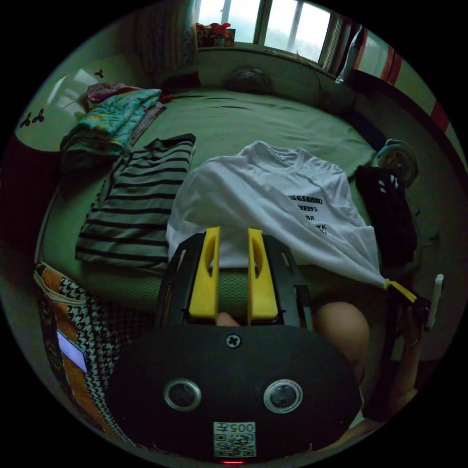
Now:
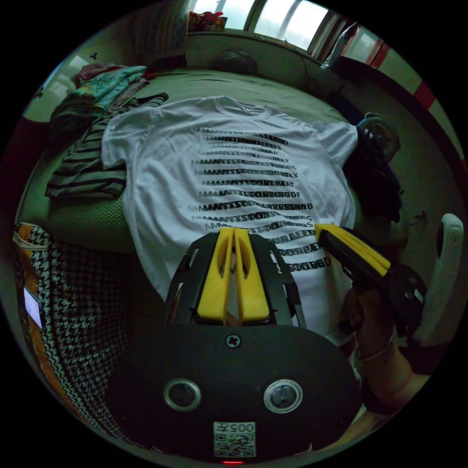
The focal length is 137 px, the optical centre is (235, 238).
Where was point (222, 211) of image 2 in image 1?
hidden
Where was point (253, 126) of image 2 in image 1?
[291, 183]
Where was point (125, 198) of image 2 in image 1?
hidden
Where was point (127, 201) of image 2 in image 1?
hidden
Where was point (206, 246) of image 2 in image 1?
on the gripper
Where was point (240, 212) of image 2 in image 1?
hidden
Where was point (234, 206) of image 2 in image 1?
hidden
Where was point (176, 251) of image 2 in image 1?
hidden
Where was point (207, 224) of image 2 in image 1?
hidden
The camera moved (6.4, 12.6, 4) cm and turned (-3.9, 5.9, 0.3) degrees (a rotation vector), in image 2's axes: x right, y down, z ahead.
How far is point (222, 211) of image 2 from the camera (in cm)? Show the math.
Match in image 1: hidden, so can't triangulate
Depth by eye ≈ 22.1 cm
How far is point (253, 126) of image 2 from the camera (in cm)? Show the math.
Match in image 1: (291, 183)
Lens distortion: too large to triangulate
Depth by eye ≈ 28.7 cm
